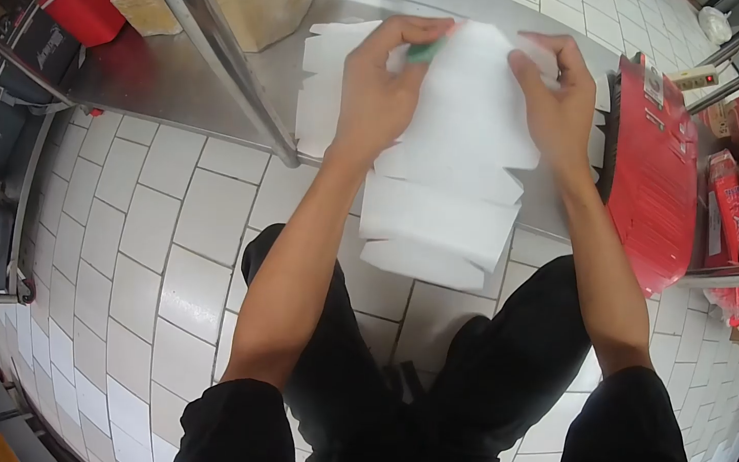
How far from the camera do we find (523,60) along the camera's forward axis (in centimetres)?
22.5

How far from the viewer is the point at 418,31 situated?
21.4cm

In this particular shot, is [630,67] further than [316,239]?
Yes

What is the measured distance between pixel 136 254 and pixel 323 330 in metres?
0.678

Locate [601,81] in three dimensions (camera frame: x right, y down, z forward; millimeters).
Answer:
(566, -370, 556)

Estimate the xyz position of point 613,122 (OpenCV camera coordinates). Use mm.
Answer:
(555, -247, 531)

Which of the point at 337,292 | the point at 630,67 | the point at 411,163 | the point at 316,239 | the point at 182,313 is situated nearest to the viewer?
the point at 316,239

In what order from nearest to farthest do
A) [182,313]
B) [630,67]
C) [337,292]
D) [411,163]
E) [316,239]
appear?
[316,239] < [411,163] < [337,292] < [630,67] < [182,313]

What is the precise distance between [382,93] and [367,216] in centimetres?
18.5

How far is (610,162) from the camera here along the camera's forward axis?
20.80 inches

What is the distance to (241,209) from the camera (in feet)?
2.328

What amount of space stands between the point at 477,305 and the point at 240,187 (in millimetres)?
621

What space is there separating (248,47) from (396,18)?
1.629 ft

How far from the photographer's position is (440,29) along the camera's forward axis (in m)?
0.218

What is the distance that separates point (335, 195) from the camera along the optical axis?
0.263m

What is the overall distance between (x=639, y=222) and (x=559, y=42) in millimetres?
417

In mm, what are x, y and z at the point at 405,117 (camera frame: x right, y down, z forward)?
(28, -92, 244)

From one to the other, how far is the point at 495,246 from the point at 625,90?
1.601 ft

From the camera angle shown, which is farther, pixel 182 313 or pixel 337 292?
pixel 182 313

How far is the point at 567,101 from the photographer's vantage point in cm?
20.5

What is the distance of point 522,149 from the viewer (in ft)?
0.920

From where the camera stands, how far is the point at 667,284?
0.420 meters

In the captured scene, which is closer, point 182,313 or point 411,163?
point 411,163
